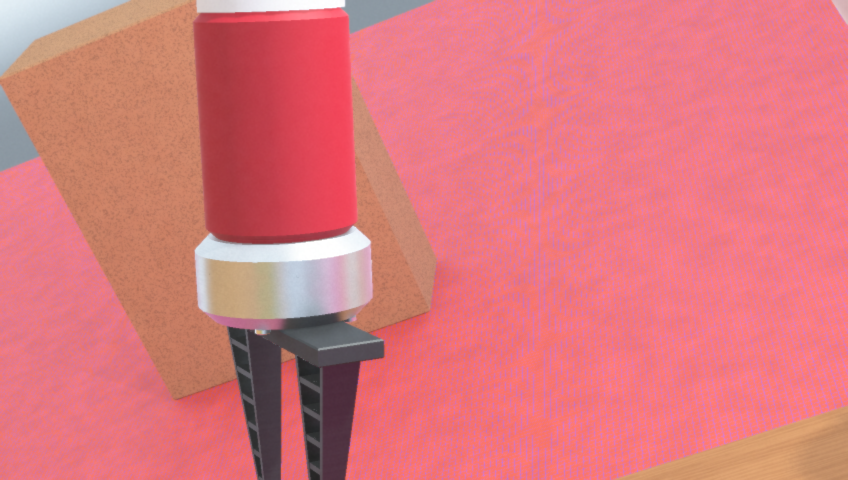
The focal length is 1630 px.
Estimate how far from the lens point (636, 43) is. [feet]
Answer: 13.5 feet.
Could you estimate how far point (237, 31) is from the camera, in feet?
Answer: 1.6 feet.
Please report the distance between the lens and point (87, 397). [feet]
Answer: 11.6 feet.
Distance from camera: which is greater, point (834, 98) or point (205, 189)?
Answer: Point (834, 98).
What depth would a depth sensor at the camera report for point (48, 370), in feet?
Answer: 12.3 feet.
